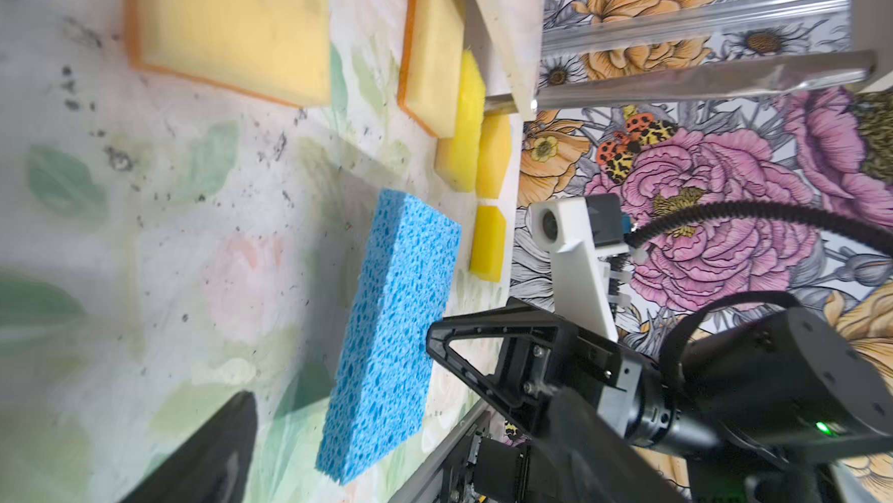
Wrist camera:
finger alignment to the pale yellow sponge at x=429, y=83 = Right: 0.021 m, up: 0.059 m.
gripper lateral delta to the light blue sponge at x=375, y=411 = Left: 0.013 m.
the pale yellow sponge at x=429, y=83 forward separation from the fingertips along the gripper's pointing direction = 0.202 m.
